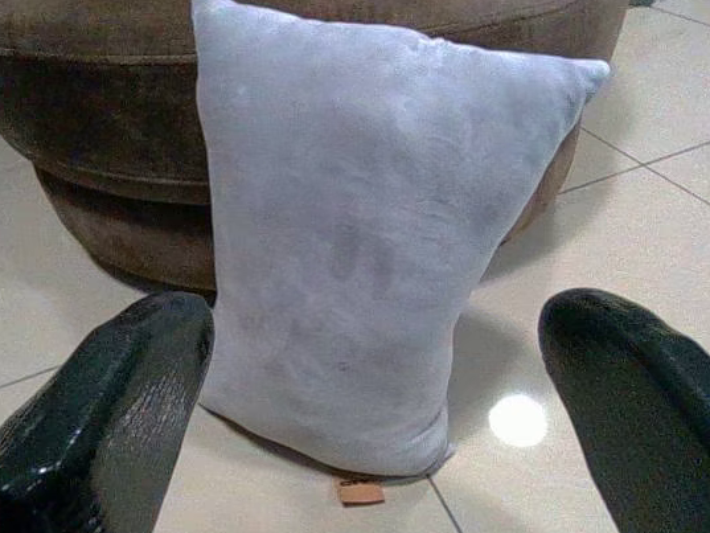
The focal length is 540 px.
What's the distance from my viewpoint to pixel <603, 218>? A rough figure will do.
810 millimetres

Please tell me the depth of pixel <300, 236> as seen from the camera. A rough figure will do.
370 millimetres

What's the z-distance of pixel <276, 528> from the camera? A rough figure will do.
482 millimetres

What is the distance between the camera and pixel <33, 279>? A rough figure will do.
789 millimetres

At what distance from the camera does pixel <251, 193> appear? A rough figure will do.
378 millimetres

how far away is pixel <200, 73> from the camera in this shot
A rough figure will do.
385 millimetres

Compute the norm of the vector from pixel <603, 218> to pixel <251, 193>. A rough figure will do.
616 millimetres

